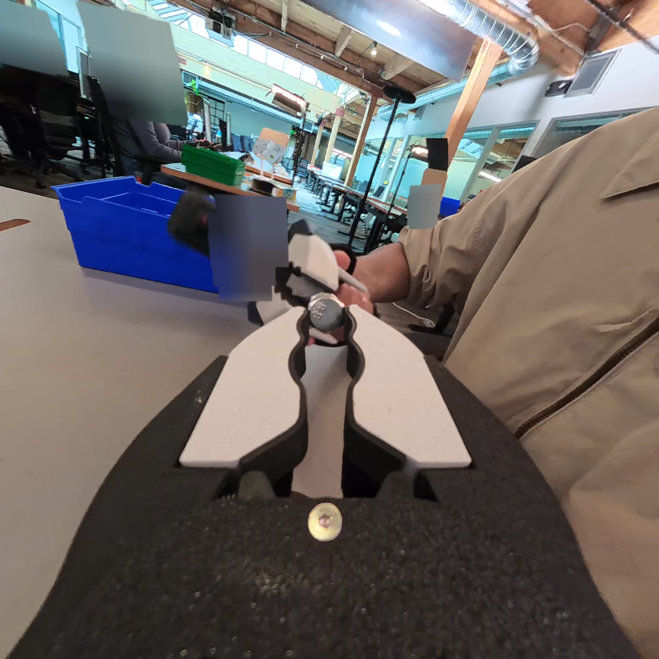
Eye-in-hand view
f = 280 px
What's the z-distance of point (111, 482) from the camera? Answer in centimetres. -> Maybe 5.8 cm.
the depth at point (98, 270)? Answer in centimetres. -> The camera is 39.9 cm from point (98, 270).
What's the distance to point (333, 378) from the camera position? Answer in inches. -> About 13.7 in.
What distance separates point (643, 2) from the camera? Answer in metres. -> The camera is 2.739 m from point (643, 2).
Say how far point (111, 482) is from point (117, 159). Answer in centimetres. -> It comes to 243.6 cm.
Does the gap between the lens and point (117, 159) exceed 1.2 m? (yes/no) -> Yes.
